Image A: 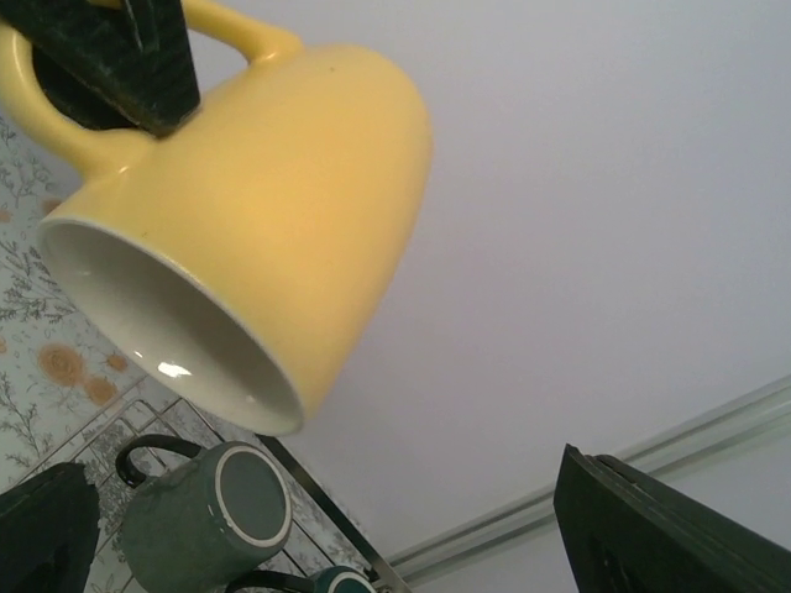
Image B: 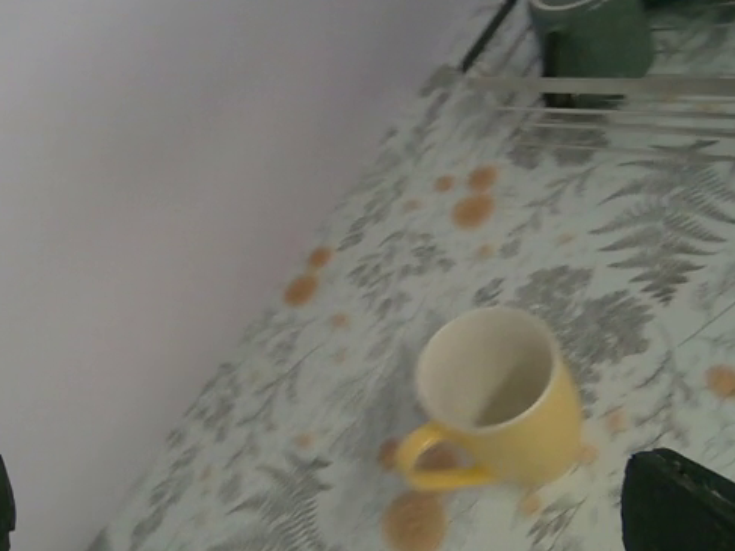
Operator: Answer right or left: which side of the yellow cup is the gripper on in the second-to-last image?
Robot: right
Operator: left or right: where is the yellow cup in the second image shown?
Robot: right
